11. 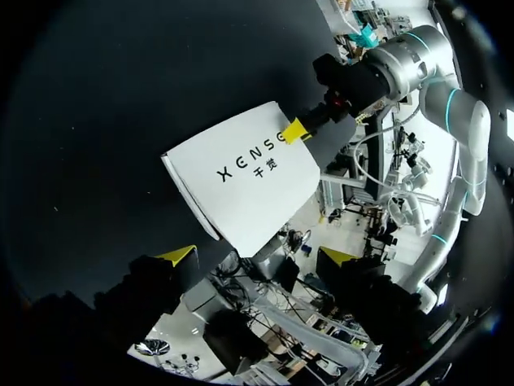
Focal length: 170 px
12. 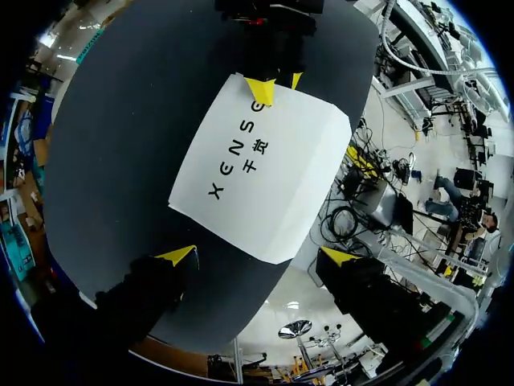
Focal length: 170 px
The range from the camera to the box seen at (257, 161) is 17.6cm.
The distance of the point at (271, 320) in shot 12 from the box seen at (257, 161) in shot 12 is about 167.7cm.
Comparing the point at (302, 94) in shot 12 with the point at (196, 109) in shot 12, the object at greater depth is the point at (196, 109) in shot 12.
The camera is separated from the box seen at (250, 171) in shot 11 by 21.6cm.
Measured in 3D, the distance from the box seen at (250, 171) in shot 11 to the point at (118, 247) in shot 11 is 22.2cm.
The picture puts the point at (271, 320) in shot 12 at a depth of 125.6cm.
